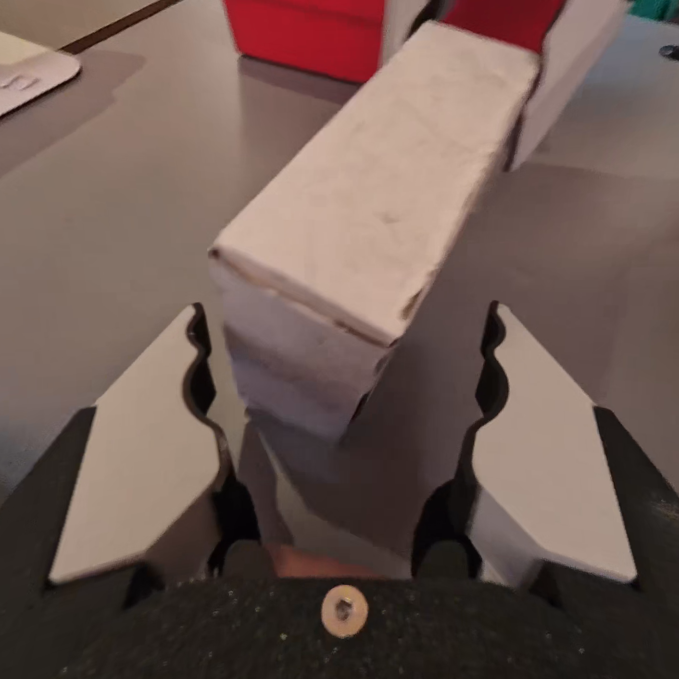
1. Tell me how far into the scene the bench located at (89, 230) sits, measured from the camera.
255 mm
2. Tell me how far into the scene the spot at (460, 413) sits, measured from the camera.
189 mm
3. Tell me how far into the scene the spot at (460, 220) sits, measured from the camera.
114 mm
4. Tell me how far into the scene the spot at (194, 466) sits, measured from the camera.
74 mm
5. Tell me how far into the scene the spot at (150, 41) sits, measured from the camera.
394 mm
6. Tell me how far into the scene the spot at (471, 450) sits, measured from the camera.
77 mm
